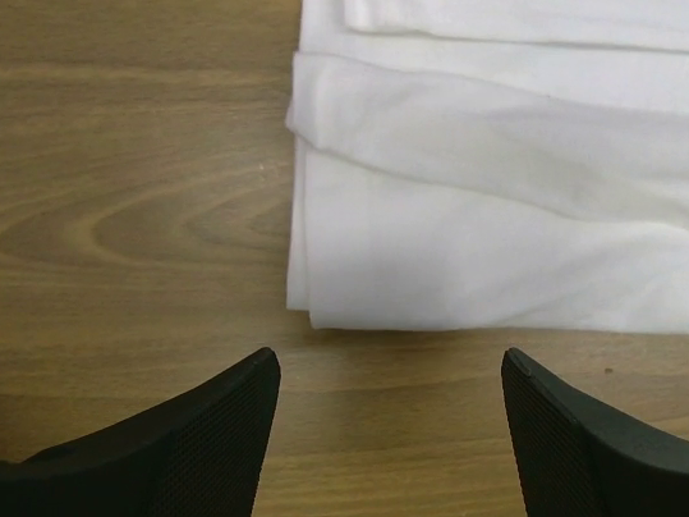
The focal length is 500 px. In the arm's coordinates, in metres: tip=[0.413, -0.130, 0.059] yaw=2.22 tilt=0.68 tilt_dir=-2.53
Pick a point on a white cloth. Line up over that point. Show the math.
White cloth: pixel (679, 17)
Where the gripper would land: (387, 328)
Gap right in the image ≈ 0.097 m
Gap up in the image ≈ 0.107 m
Image right, in the arm's axes = (cos(yaw), sin(yaw)) = (cos(2.22), sin(2.22)) = (-0.605, 0.797)
Image up, in the arm's axes = (-sin(yaw), cos(yaw)) = (-0.797, -0.605)
Move = gap right × image right + gap up × image up = 0.097 × (-0.605, 0.797) + 0.107 × (-0.797, -0.605) = (-0.144, 0.013) m
Target = tip + move = (0.413, -0.130) + (-0.144, 0.013) = (0.269, -0.117) m
Length of the move = √((-0.144)² + 0.013²) = 0.145 m
Already lined up (within 0.02 m)? 0.145 ≥ 0.02, so no
